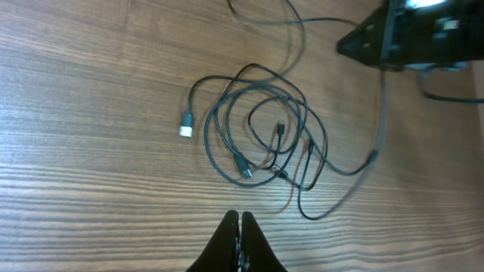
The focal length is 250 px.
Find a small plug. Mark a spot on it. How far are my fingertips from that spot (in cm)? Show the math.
Where the fingertips would meet: pixel (240, 223), depth ≈ 9.5 cm
Small plug: pixel (187, 122), depth ≈ 31.7 cm
Forward = object depth - fingertip depth = 31.7 - 9.5 = 22.2 cm
Right of the fingertips ≈ -7.1 cm
Down from the fingertips ≈ -5.2 cm
Distance = sqrt(forward^2 + right^2 + down^2) = sqrt(22.2^2 + (-7.1)^2 + (-5.2)^2) = 23.9 cm
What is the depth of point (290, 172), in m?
0.386
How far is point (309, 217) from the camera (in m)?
0.390
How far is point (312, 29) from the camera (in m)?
0.459
